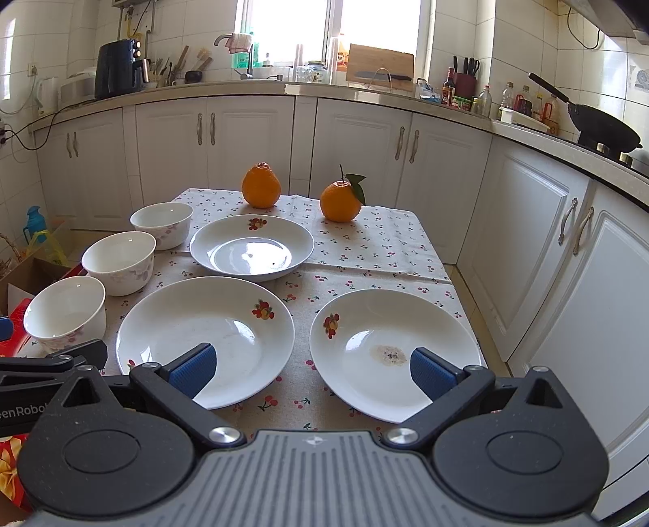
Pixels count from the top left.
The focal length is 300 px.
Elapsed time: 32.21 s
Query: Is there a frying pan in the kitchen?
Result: Yes, there is a black frying pan on the right.
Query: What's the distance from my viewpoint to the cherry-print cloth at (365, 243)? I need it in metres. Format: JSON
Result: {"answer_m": 0.53}
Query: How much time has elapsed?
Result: 32.21 s
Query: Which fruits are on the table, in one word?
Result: Oranges
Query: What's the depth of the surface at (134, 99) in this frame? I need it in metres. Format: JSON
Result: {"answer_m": 0.99}
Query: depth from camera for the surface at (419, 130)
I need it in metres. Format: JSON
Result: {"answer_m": 1.06}
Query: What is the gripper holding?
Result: The gripper isn't holding anything.
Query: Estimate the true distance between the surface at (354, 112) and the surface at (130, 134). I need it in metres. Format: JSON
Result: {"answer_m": 1.03}
